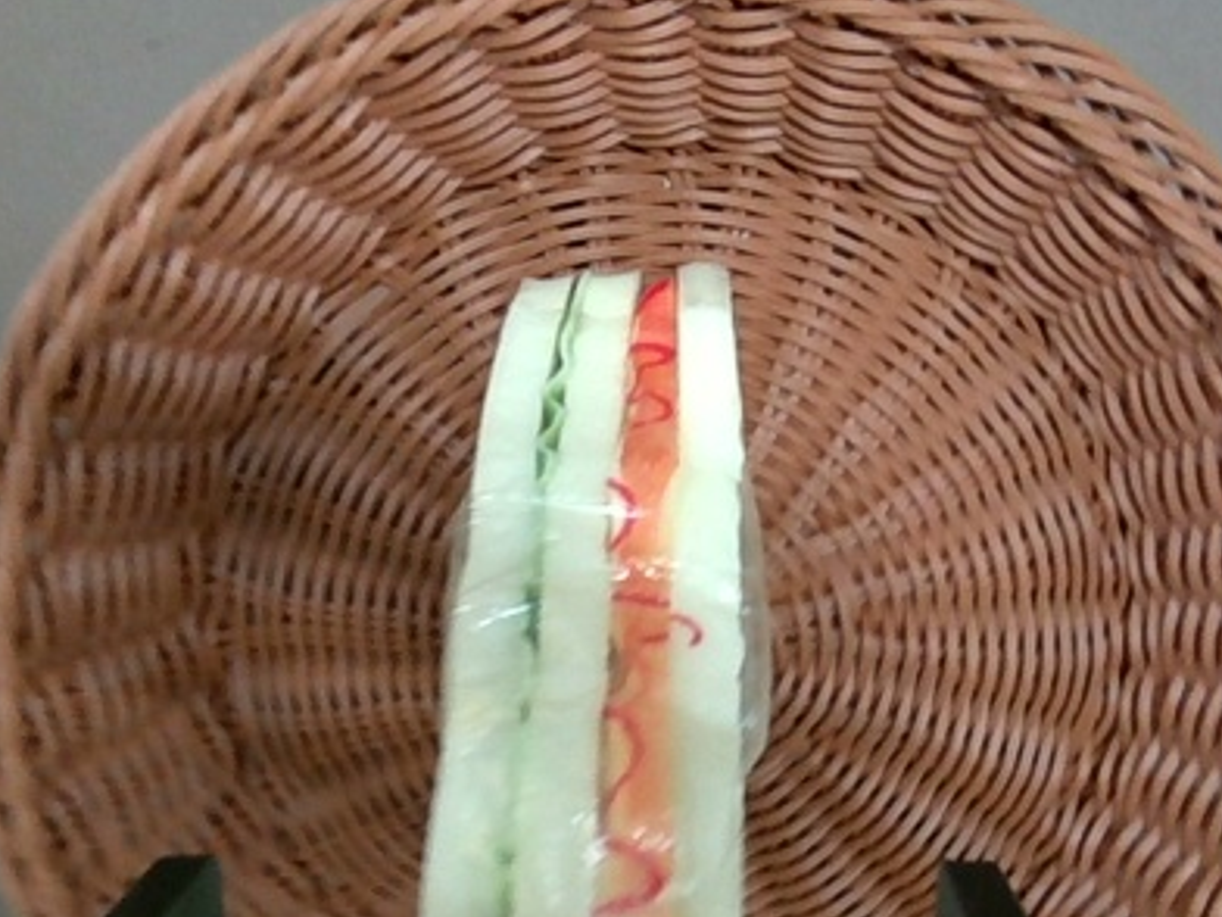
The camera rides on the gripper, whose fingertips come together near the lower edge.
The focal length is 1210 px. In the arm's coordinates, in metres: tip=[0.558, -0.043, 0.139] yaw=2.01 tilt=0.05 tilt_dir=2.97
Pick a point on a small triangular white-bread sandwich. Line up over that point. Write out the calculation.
Small triangular white-bread sandwich: pixel (600, 681)
Spot straight below the gripper: (593, 828)
Error right in the image ≈ 0.001 m
Error up in the image ≈ 0.017 m
Image right, in the arm's axes = (cos(yaw), sin(yaw)) = (cos(2.01), sin(2.01)) = (-0.425, 0.905)
Image up, in the arm's axes = (-sin(yaw), cos(yaw)) = (-0.905, -0.425)
Move = error right * image right + error up * image up = 0.001 * (-0.425, 0.905) + 0.017 * (-0.905, -0.425) = (-0.016, -0.006) m
New position = tip + move = (0.558, -0.043) + (-0.016, -0.006) = (0.542, -0.049) m
Distance to move = sqrt((-0.016)^2 + (-0.006)^2) = 0.017 m
Already lined up (within 0.02 m)? 0.017 < 0.02, so yes
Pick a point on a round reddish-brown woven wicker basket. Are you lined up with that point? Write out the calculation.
Round reddish-brown woven wicker basket: pixel (1077, 509)
Spot straight below the gripper: (593, 828)
Error right in the image ≈ 0.110 m
Error up in the image ≈ 0.032 m
Image right, in the arm's axes = (cos(yaw), sin(yaw)) = (cos(2.01), sin(2.01)) = (-0.425, 0.905)
Image up, in the arm's axes = (-sin(yaw), cos(yaw)) = (-0.905, -0.425)
Move = error right * image right + error up * image up = 0.110 * (-0.425, 0.905) + 0.032 * (-0.905, -0.425) = (-0.076, 0.086) m
New position = tip + move = (0.558, -0.043) + (-0.076, 0.086) = (0.482, 0.043) m
Distance to move = sqrt((-0.076)^2 + 0.086^2) = 0.115 m
Lined up (within 0.02 m)? 0.115 >= 0.02, so no
